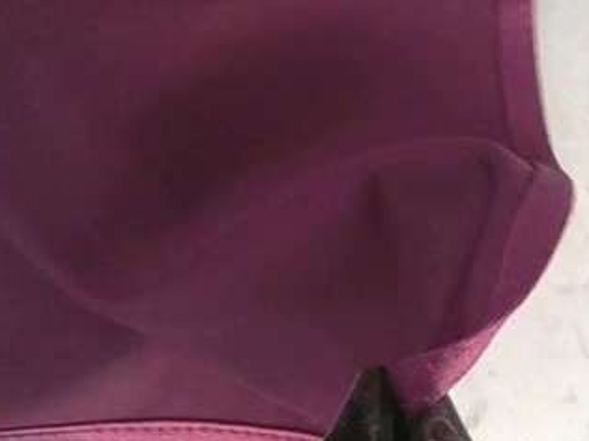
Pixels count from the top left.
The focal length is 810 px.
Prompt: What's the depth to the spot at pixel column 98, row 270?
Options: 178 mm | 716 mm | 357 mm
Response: 178 mm

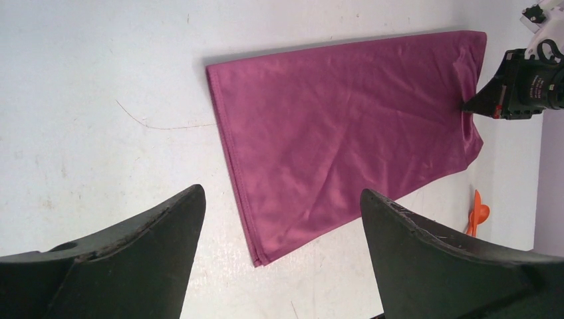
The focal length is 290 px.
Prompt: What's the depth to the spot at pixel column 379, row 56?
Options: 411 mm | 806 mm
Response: 411 mm

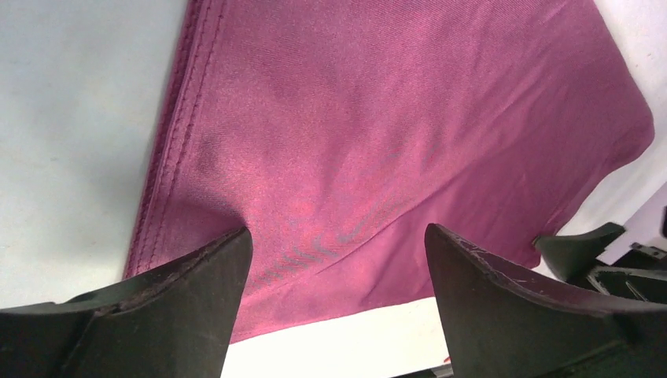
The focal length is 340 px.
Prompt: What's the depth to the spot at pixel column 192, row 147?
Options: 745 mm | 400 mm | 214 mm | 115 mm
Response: 115 mm

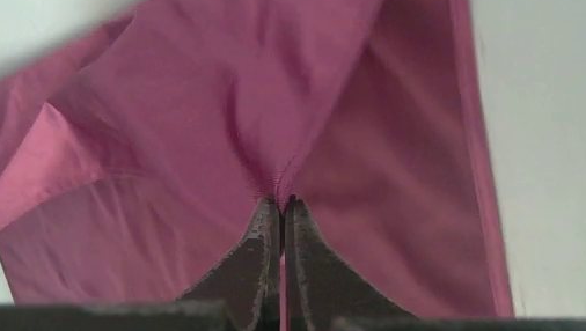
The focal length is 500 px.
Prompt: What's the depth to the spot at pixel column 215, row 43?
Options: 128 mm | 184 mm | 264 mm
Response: 264 mm

